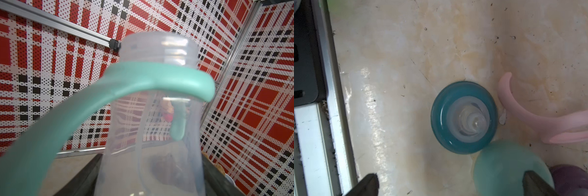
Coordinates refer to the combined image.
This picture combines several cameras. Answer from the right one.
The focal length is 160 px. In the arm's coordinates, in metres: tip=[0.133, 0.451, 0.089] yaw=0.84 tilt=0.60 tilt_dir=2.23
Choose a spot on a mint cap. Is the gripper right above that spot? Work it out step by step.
Mint cap: pixel (504, 178)
Spot straight below the gripper: (440, 155)
Offset right in the picture ≈ 0.050 m
Offset up in the picture ≈ -0.008 m
Picture right, in the arm's axes = (cos(yaw), sin(yaw)) = (cos(0.84), sin(0.84)) = (0.667, 0.745)
Picture up, in the arm's axes = (-sin(yaw), cos(yaw)) = (-0.745, 0.667)
Move = offset right × picture right + offset up × picture up = 0.050 × (0.667, 0.745) + (-0.008) × (-0.745, 0.667) = (0.039, 0.032) m
New position = tip + move = (0.133, 0.451) + (0.039, 0.032) = (0.172, 0.483) m
Distance to move = √(0.039² + 0.032²) = 0.050 m
Lined up (within 0.02 m)? 0.050 ≥ 0.02, so no
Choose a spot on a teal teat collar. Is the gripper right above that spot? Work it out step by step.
Teal teat collar: pixel (463, 116)
Spot straight below the gripper: (440, 155)
Offset right in the picture ≈ 0.018 m
Offset up in the picture ≈ 0.037 m
Picture right, in the arm's axes = (cos(yaw), sin(yaw)) = (cos(0.84), sin(0.84)) = (0.667, 0.745)
Picture up, in the arm's axes = (-sin(yaw), cos(yaw)) = (-0.745, 0.667)
Move = offset right × picture right + offset up × picture up = 0.018 × (0.667, 0.745) + 0.037 × (-0.745, 0.667) = (-0.016, 0.038) m
New position = tip + move = (0.133, 0.451) + (-0.016, 0.038) = (0.117, 0.489) m
Distance to move = √((-0.016)² + 0.038²) = 0.041 m
Lined up (within 0.02 m)? 0.041 ≥ 0.02, so no
